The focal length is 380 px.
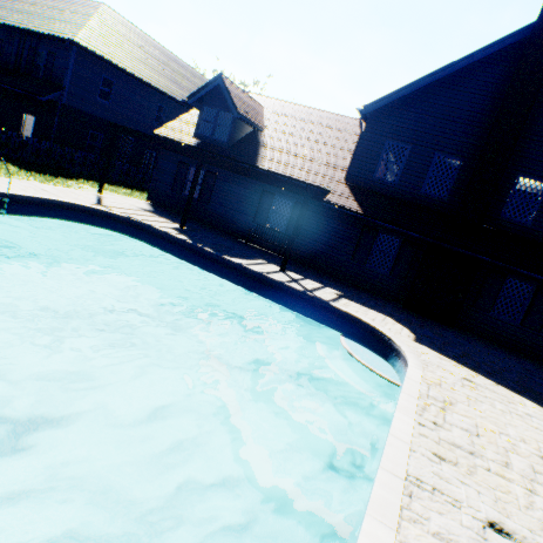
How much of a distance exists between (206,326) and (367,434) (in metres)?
7.13

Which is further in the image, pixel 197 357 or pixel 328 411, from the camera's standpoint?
pixel 197 357

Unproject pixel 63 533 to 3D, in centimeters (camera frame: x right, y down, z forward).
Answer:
(-274, 348, 516)

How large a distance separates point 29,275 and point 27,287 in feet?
3.86

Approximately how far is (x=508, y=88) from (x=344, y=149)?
729 centimetres

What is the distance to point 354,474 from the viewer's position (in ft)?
22.7

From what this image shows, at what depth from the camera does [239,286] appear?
41.1 ft

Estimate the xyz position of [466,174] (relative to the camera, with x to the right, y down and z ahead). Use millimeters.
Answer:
(7427, -3699, 13887)

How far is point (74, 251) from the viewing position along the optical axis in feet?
46.1

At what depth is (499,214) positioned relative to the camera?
13487 mm

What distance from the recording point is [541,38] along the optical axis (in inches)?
480

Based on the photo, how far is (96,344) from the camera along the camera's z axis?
32.6ft

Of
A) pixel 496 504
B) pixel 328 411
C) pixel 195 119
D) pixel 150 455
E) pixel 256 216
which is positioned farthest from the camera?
pixel 195 119

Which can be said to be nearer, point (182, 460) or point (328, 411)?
point (182, 460)

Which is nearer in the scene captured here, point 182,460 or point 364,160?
point 182,460

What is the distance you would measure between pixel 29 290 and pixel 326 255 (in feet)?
35.5

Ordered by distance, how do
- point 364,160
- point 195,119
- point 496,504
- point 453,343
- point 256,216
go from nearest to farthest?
point 496,504
point 453,343
point 364,160
point 256,216
point 195,119

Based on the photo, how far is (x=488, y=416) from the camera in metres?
6.79

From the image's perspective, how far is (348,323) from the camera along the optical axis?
10993 millimetres

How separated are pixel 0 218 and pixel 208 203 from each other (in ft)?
28.8

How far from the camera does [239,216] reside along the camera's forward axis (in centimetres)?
1808

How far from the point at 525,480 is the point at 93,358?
8.92m

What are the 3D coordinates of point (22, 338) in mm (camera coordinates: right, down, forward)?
(-5848, 1581, 9201)
